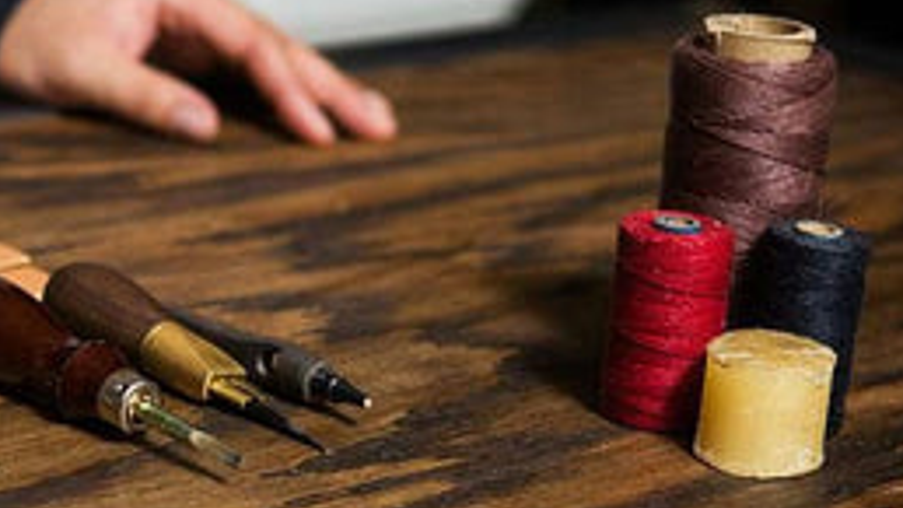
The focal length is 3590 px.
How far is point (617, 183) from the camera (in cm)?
145.1
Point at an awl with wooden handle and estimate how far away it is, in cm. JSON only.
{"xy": [47, 359], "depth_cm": 116.6}
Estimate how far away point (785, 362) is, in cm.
114.0
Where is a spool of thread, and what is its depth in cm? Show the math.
Pixel: (750, 124)
Edges: (740, 261), (761, 15)
Apparent size = sqrt((761 - 740)**2 + (261 - 15)**2) = 247 px
True size ~ 8.2 cm
Distance from the camera = focal length * true size / apparent size = 3590 * 8.2 / 247 = 119.2 cm
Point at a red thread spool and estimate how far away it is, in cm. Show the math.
Pixel: (663, 317)
Edges: (642, 425), (684, 215)
Apparent size = sqrt((684 - 642)**2 + (425 - 215)**2) = 214 px
True size ~ 7.0 cm
Distance from the camera = focal length * true size / apparent size = 3590 * 7.0 / 214 = 117.4 cm
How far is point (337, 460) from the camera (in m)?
1.148
